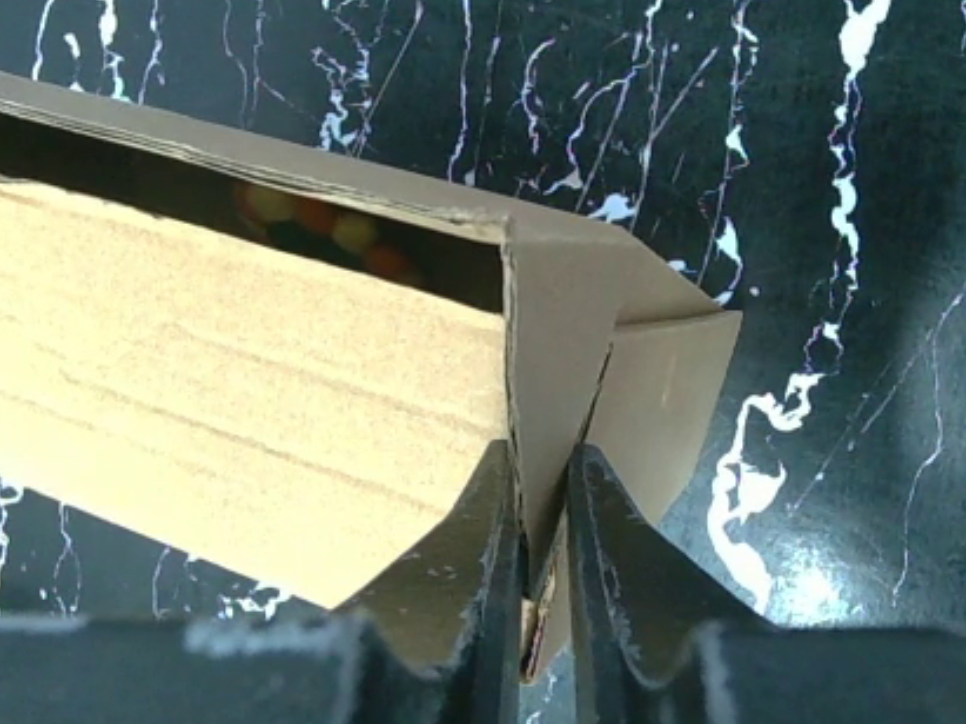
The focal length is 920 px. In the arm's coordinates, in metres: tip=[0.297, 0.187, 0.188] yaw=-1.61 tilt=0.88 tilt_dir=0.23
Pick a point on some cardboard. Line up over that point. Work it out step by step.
Cardboard: pixel (34, 295)
Spot straight below the gripper: (546, 466)
Error right in the image ≈ -0.101 m
Error up in the image ≈ 0.028 m
Image right, in the arm's axes = (cos(yaw), sin(yaw)) = (cos(-1.61), sin(-1.61)) = (-0.039, -0.999)
Image up, in the arm's axes = (-sin(yaw), cos(yaw)) = (0.999, -0.039)
Move = error right * image right + error up * image up = -0.101 * (-0.039, -0.999) + 0.028 * (0.999, -0.039) = (0.032, 0.100) m
New position = tip + move = (0.297, 0.187) + (0.032, 0.100) = (0.329, 0.287) m
Length of the move = sqrt(0.032^2 + 0.100^2) = 0.105 m
Lined up to begin with (within 0.02 m)? 0.105 >= 0.02, so no
